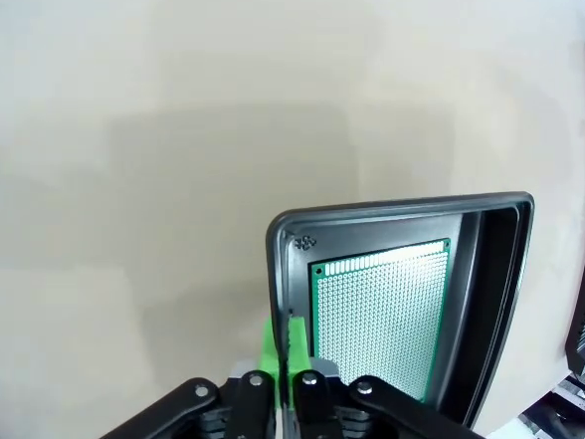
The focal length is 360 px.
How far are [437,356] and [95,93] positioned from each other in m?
0.239

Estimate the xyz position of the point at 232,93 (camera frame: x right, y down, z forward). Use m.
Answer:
(-0.033, -0.070, 0.188)

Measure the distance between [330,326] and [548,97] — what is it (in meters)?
0.322

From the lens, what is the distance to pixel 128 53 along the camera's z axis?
164 millimetres

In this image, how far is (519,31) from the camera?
25.3 cm

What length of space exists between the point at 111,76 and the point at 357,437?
0.648 feet

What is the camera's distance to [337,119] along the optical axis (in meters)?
0.212

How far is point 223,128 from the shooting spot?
0.191 metres

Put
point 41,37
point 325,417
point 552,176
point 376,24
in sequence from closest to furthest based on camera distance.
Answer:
point 325,417
point 41,37
point 376,24
point 552,176

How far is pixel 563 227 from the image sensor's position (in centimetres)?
33.0

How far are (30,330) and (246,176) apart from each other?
16.7cm

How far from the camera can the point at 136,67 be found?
0.168 metres

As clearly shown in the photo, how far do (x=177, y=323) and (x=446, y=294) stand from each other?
15.6 cm

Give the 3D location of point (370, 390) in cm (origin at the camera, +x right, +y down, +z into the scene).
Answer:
(2.4, 5.2, 9.9)

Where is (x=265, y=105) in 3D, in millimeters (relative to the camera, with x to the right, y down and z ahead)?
(-15, -65, 196)

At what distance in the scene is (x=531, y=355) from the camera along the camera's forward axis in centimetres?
36.5

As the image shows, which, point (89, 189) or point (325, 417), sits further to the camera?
point (89, 189)

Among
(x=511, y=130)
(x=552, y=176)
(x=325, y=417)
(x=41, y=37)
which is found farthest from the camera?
(x=552, y=176)

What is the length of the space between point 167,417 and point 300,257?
81mm

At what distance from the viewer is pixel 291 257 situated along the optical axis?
0.142 meters

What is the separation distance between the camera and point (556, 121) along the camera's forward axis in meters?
0.292

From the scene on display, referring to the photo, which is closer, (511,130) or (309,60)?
(309,60)

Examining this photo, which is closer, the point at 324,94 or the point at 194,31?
the point at 194,31
